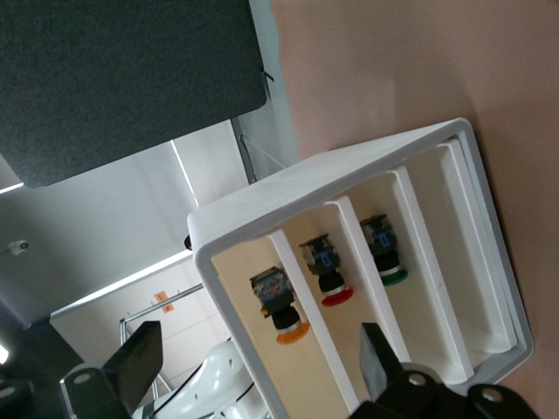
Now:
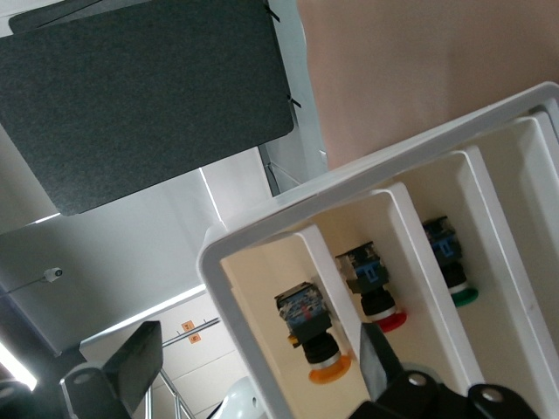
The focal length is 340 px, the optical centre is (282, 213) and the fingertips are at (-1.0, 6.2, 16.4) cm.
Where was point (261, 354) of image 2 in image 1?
[241, 324]
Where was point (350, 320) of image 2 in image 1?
[306, 298]
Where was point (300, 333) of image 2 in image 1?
[269, 306]
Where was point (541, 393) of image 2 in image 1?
[444, 345]
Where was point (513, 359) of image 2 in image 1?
[428, 322]
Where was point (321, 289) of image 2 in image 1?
[286, 274]
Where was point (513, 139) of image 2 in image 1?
[436, 157]
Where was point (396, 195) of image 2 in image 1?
[342, 206]
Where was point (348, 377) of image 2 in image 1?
[306, 338]
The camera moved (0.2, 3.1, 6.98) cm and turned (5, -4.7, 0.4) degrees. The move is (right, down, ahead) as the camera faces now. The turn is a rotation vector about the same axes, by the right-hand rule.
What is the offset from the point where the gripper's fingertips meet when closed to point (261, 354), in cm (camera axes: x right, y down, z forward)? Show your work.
Match in image 1: (241, 324)
Lens distortion: small
Corrected for the turn = (241, 324) rotated by (-5, 4.7, -0.4) degrees = (269, 357)
Parallax in x = 269 - 261 = 8 px, too small to triangulate
Depth by eye: about 20.1 cm
Right of the camera = (x - centre x) * depth / focal length = (261 - 282) * 20.1 / 340 = -1.2 cm
Down from the camera = (y - centre y) * depth / focal length = (354 - 213) * 20.1 / 340 = 8.3 cm
Offset = (right, down, depth) - fingertips = (-1.2, 8.3, 20.1) - (-1.0, 6.2, 16.4) = (-0.2, 2.1, 3.7) cm
Between the fingers? no
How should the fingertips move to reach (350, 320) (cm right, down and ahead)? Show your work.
Match in image 1: (306, 298)
Lens distortion: small
Corrected for the turn = (306, 298) rotated by (-5, 4.7, -0.4) degrees = (336, 331)
Parallax in x = 336 - 350 = -14 px
Pixels from centre = 336 - 282 = 54 px
Depth = (focal length * move right - pixels from centre * move ahead) / parallax = (340 * 0.2 - 54 * 6.98) / (-14) = (68 - 376.92) / (-14) = -308.92 / (-14) = 22.1 cm
Right of the camera = (x - centre x) * depth / focal length = (350 - 282) * 22.1 / 340 = 4.4 cm
Down from the camera = (y - centre y) * depth / focal length = (320 - 213) * 22.1 / 340 = 7.0 cm
Offset = (right, down, depth) - fingertips = (4.4, 7.0, 22.1) - (-1.0, 6.2, 16.4) = (5.4, 0.8, 5.7) cm
Between the fingers? no
